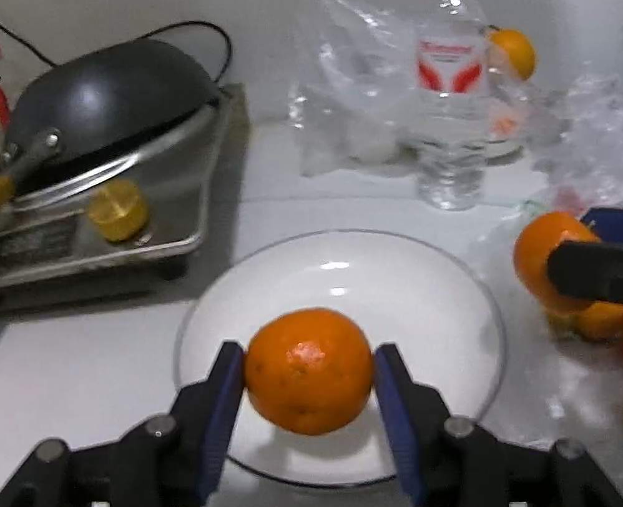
Would the plate at (472, 286) be more than 39 cm from the camera in this shot?
Nope
which is nearer, the stove at (160, 224) or point (258, 103)
The stove at (160, 224)
What is the distance between the camera and the bottle at (453, 92)?
Roughly 27.1 cm
Taking point (590, 294) as the reference, how far behind it is point (384, 183) in depth?
Roughly 29.6 cm
distance from camera to point (294, 306)?
Roughly 24.9 cm
Find the distance between point (358, 251) and the camera.
Roughly 26.2 cm
Does point (124, 281) lie beyond 70 cm of the camera?
Nope
What's the distance from my viewpoint to point (343, 302)?
Roughly 25.0 cm
